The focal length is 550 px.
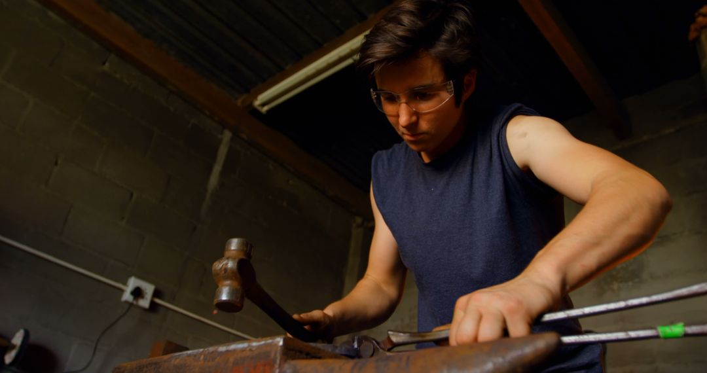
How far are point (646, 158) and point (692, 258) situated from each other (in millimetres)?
736

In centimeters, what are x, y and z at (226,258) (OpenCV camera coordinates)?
(-25, 14, 108)

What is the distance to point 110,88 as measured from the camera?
3295 millimetres

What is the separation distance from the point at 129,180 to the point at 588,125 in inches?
116

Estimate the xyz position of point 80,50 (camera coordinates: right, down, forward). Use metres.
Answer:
(-1.59, -0.79, 3.22)

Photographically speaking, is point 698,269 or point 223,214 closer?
point 698,269

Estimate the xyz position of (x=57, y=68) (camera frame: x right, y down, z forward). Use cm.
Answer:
(-164, -66, 307)

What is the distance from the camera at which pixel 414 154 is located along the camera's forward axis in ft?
4.66

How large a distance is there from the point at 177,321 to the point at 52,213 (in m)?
0.90

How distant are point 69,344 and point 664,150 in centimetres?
343

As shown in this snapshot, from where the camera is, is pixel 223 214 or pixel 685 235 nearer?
pixel 685 235

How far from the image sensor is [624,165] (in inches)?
33.7

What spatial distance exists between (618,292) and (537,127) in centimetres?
236

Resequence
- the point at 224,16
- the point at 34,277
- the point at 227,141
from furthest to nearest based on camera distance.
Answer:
the point at 227,141 → the point at 224,16 → the point at 34,277

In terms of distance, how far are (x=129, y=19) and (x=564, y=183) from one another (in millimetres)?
3118

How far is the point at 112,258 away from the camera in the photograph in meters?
2.98

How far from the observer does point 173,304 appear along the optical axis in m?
3.18

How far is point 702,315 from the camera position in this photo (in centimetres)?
264

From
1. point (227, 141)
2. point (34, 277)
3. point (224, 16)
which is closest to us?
point (34, 277)

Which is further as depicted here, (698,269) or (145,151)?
(145,151)

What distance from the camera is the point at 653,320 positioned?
278 centimetres

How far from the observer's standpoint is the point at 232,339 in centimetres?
348

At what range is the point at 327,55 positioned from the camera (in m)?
3.33
